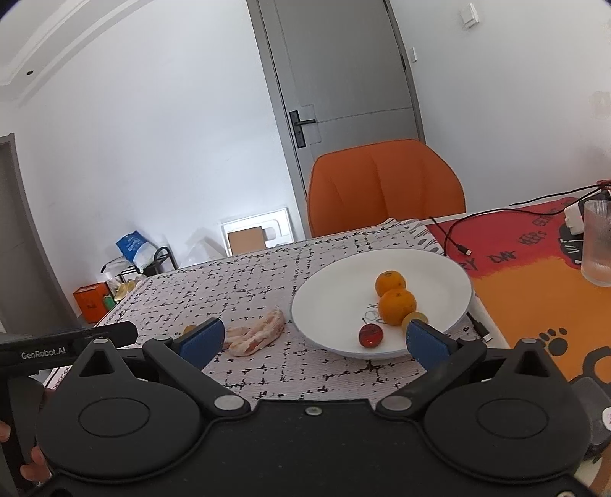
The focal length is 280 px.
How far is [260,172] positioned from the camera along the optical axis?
1.73 metres

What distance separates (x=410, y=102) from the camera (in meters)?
1.53

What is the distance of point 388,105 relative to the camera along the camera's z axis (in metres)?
1.54

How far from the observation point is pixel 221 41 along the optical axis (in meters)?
1.38

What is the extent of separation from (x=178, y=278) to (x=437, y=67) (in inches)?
56.48

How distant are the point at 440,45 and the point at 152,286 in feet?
4.84

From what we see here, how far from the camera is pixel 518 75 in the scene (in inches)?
23.09

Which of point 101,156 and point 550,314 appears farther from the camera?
point 101,156

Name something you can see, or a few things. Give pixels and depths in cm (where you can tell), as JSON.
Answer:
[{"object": "red fruit", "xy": [370, 335], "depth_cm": 26.8}, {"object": "orange-red mat", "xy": [535, 275], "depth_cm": 30.9}, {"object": "white plate", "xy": [332, 291], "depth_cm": 37.0}, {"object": "ribbed glass", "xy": [598, 241]}, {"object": "black cable", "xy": [461, 247]}]

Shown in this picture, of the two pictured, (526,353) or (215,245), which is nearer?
(526,353)

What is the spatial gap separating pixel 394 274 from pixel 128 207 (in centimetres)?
214.2

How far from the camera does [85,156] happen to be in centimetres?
162.4

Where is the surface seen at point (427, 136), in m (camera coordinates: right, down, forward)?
(0.697, -0.710, 1.550)

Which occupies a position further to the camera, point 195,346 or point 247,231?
point 247,231

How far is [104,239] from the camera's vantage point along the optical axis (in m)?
1.90

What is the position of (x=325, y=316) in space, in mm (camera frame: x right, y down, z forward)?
(13, 76, 332)

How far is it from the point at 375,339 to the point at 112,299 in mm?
2356

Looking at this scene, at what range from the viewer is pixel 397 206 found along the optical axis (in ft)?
2.75
